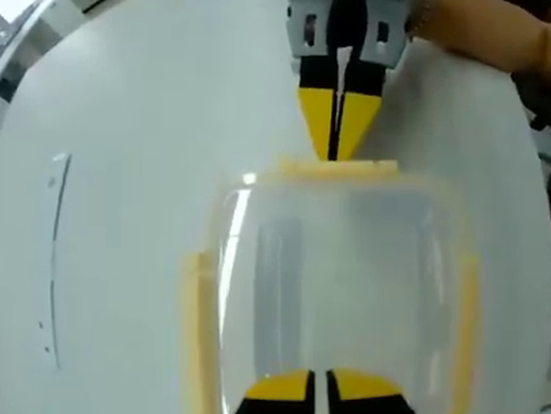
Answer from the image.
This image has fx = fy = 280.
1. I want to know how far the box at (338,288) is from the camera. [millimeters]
190 mm
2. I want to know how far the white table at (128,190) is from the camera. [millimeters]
258 mm
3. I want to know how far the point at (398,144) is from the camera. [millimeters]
208 mm
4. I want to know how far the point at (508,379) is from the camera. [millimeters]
133 mm
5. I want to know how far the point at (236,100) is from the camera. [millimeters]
255 mm
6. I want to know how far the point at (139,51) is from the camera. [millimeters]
332 mm
